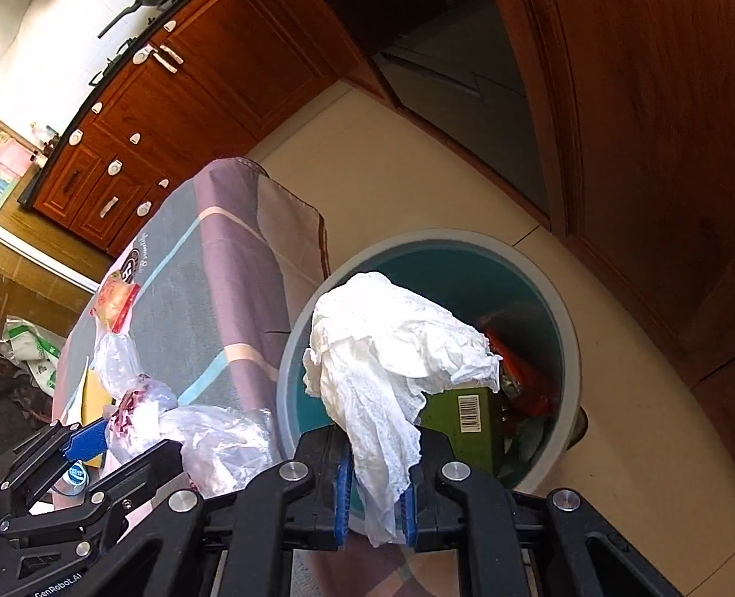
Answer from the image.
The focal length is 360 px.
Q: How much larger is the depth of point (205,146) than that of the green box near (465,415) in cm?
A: 94
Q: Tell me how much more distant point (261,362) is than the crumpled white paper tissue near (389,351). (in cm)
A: 19
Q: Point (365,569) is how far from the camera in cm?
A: 20
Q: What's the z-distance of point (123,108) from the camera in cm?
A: 96
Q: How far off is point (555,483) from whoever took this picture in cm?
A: 49
